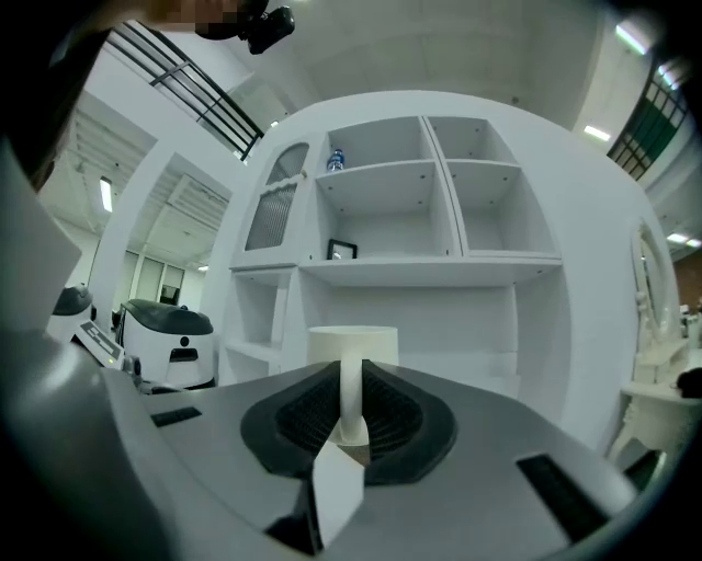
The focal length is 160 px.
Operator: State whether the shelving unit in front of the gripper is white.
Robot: Yes, the shelving unit is white.
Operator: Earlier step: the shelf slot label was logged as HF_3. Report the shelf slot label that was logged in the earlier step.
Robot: The shelf slot label was logged as HF_3.
Operator: Depth estimate for point x=213, y=311, please. Give it in centimeters.
Robot: 103.1
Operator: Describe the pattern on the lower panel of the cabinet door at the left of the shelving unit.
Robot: The panel has fine vertical ribbed lines.
Operator: closest to cam between point x=398, y=325 and the spot seen at x=351, y=343?
Robot: spot seen at x=351, y=343
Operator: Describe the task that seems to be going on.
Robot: The gripper seems to be handling a white, rounded object in front of a shelving unit, perhaps to place it there.
